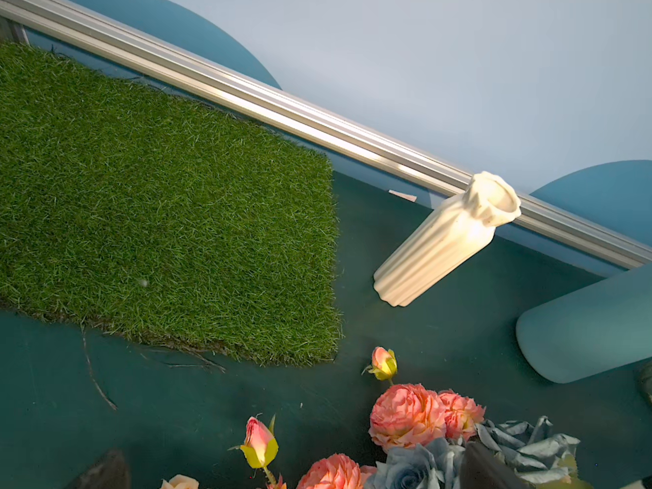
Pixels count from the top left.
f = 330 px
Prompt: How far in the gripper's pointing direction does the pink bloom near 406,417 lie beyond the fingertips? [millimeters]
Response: About 147 millimeters.

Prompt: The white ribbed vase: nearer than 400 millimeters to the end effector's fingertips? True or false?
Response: True.

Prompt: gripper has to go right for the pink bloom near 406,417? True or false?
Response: True.

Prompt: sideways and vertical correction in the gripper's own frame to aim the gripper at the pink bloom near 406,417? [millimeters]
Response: 103 millimeters to the right; 166 millimeters down.

